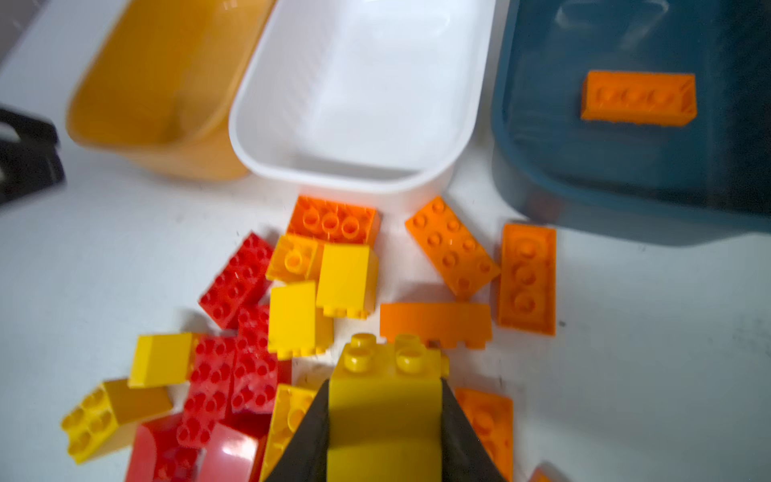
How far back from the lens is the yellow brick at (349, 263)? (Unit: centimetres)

17.7 centimetres

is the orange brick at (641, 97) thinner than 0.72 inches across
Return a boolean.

False

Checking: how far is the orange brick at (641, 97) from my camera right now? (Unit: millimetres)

191 millimetres

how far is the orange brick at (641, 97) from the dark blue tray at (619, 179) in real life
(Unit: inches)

2.3 inches

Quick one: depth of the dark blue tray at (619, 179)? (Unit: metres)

0.187 metres

